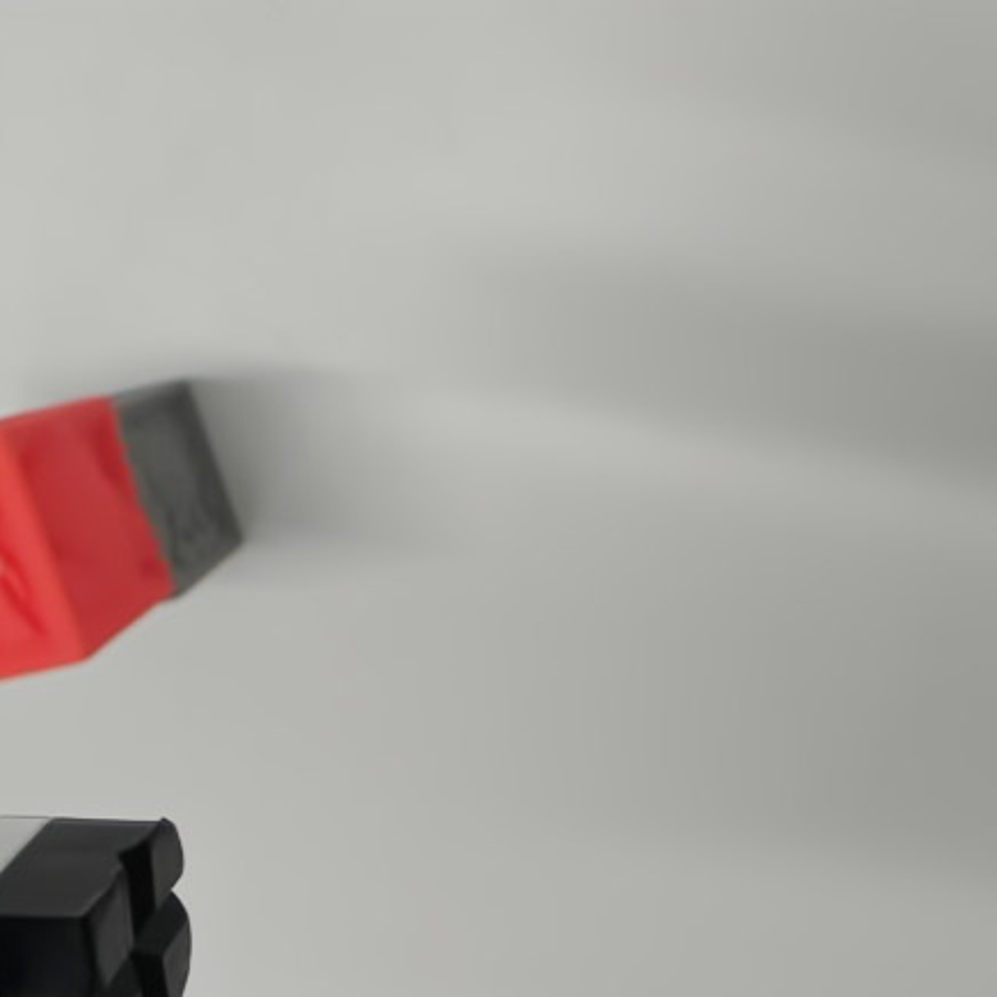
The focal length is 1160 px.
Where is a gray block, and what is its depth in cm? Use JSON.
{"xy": [184, 467], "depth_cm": 33.5}
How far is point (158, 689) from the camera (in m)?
0.376
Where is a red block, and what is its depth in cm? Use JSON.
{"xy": [33, 561], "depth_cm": 25.3}
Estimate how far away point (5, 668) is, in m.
0.259
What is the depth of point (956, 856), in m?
0.396
